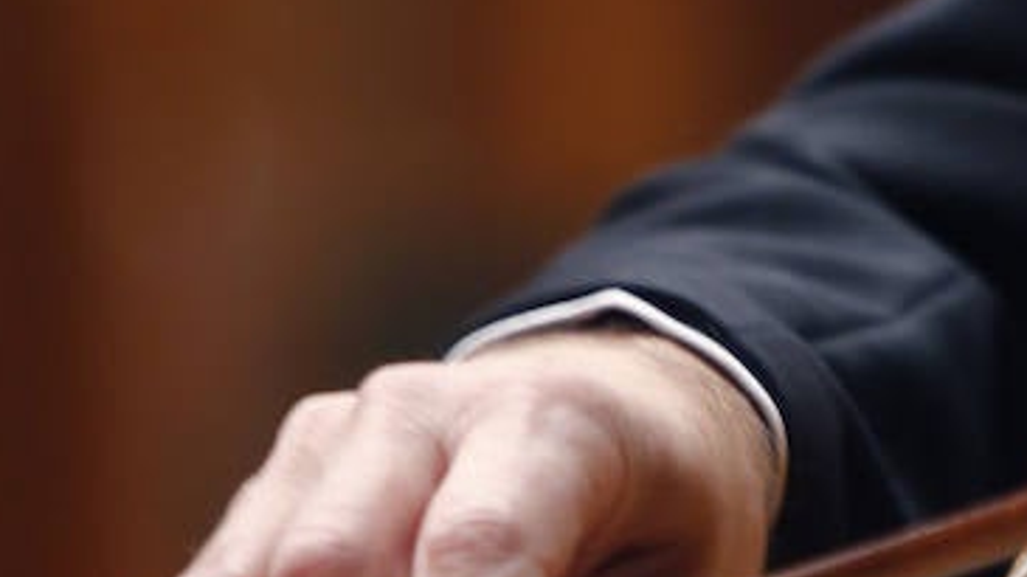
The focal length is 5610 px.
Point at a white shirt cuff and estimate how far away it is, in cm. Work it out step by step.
Pixel: (640, 322)
Edge pixels: (485, 322), (783, 417)
Size in pixels = √((783 − 485)² + (417 − 322)²) = 313 px
Actual size ≈ 6.5 cm
Distance = focal length × actual size ÷ size in pixels = 5610 × 6.5 ÷ 313 = 116.5 cm
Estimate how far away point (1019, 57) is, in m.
1.353
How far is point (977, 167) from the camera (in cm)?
131.8
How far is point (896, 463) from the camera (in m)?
1.230
